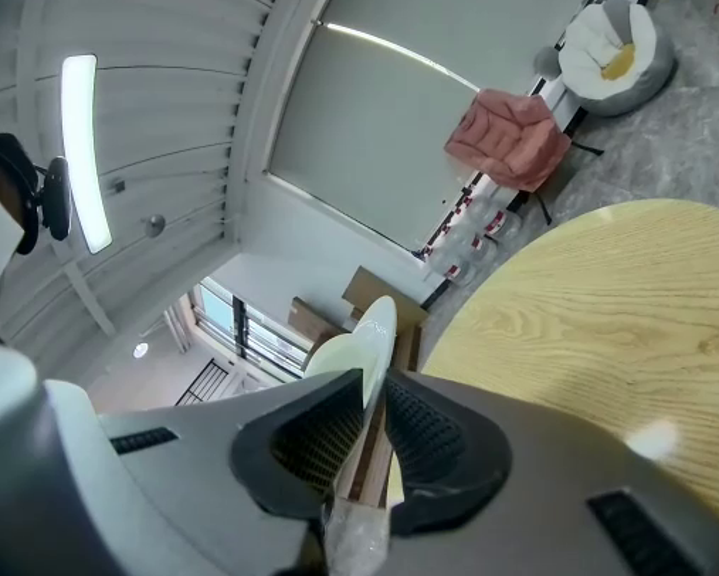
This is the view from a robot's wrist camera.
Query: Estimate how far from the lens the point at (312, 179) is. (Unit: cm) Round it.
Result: Approx. 214 centimeters
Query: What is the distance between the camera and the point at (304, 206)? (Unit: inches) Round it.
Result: Approx. 87 inches
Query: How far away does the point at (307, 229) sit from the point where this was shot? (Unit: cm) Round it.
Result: Approx. 236 centimeters
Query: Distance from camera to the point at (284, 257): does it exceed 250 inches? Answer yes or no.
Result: No
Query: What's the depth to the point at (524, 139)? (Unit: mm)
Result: Approx. 980 millimeters
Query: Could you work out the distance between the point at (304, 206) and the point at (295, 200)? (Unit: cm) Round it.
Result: Approx. 12 centimeters
